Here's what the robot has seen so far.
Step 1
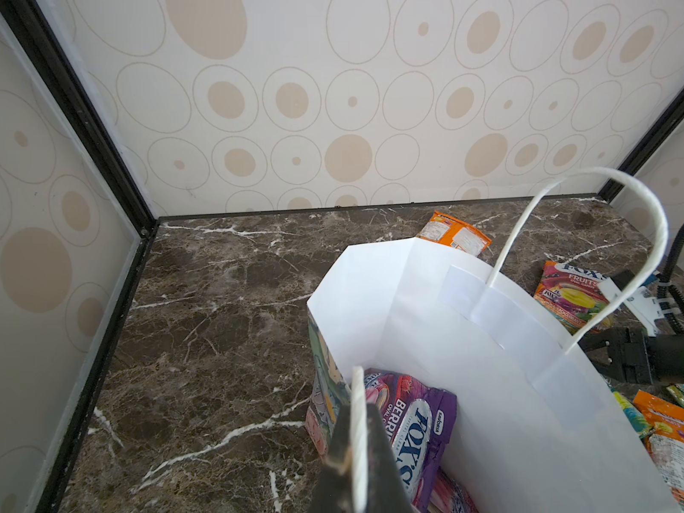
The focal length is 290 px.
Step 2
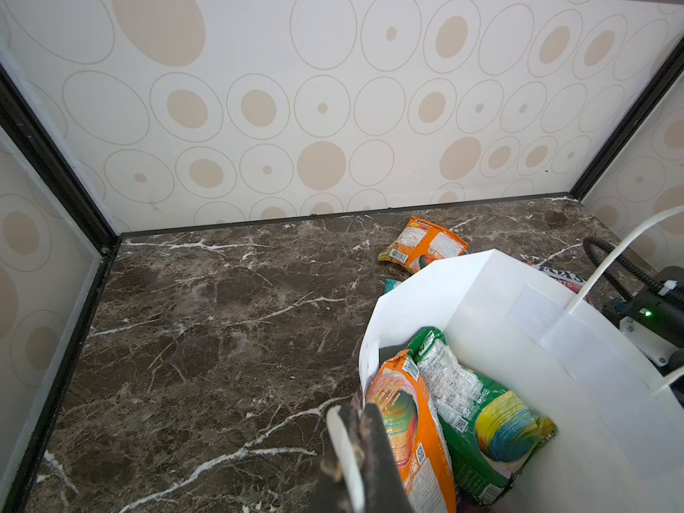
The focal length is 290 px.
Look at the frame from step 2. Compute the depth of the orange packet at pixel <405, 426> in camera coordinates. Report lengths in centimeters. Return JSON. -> {"value_cm": 22.3}
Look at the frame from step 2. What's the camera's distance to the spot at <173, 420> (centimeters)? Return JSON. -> {"value_cm": 38.3}
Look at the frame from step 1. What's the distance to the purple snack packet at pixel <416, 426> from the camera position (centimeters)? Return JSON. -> {"value_cm": 31.0}
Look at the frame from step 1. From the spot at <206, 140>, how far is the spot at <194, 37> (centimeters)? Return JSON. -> {"value_cm": 15.3}
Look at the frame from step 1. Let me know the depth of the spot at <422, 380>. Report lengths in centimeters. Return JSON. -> {"value_cm": 33.4}
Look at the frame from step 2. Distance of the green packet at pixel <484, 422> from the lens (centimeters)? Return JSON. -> {"value_cm": 26.7}
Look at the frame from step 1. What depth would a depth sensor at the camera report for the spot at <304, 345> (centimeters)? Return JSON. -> {"value_cm": 45.2}
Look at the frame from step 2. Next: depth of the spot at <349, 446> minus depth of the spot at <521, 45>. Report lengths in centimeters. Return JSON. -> {"value_cm": -44.2}
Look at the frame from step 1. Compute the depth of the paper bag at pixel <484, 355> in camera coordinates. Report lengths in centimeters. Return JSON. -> {"value_cm": 24.1}
